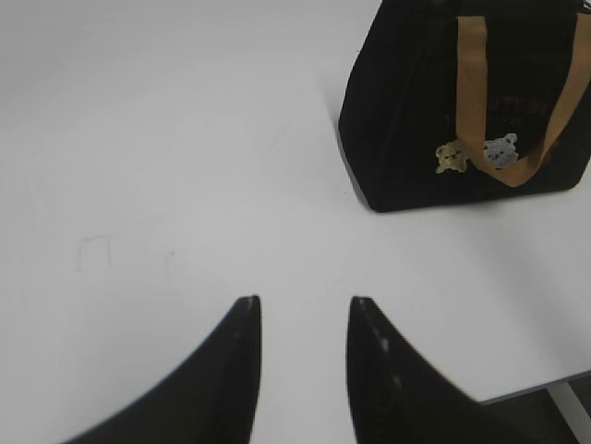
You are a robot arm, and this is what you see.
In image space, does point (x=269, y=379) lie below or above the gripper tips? In the frame, point (x=269, y=379) is below the gripper tips.
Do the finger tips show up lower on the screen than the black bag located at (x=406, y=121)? Yes.
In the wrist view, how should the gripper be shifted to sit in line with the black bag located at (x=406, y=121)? The move is 8.3 cm right and 1.1 cm up.
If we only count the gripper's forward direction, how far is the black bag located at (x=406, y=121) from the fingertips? Approximately 26.5 cm.
